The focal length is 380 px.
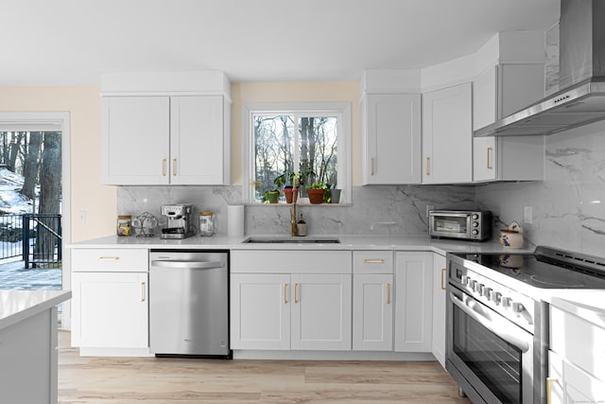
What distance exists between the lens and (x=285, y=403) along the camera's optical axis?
7.77ft

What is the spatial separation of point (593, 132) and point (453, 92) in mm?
1076

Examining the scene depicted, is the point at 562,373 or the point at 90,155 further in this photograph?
the point at 90,155

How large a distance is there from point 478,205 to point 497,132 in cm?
120

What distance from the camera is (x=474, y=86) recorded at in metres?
2.87

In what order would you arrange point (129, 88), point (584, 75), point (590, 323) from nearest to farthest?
point (590, 323)
point (584, 75)
point (129, 88)

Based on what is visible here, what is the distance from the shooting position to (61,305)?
145 inches

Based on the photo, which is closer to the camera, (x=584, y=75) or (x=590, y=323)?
(x=590, y=323)

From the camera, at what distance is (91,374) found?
2.77 meters

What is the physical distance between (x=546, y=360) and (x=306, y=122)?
8.85 ft

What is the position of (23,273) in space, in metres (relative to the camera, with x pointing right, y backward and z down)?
(-2.72, -3.74, 0.70)

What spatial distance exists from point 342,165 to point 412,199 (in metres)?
0.72

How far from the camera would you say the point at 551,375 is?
59.4 inches

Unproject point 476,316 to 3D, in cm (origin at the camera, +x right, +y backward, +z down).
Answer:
(92, -204, 61)

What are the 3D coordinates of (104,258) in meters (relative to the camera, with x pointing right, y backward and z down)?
(-1.52, -2.95, 0.43)

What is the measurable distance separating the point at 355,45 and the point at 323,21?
454mm

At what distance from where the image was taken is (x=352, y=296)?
9.51 feet

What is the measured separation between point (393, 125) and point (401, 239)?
3.15 ft

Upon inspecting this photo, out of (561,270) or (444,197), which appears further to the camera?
(444,197)

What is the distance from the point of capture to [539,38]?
8.38 ft

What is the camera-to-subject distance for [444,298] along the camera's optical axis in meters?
2.68

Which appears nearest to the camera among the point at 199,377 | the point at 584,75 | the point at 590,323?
the point at 590,323

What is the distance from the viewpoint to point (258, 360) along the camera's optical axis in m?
2.99
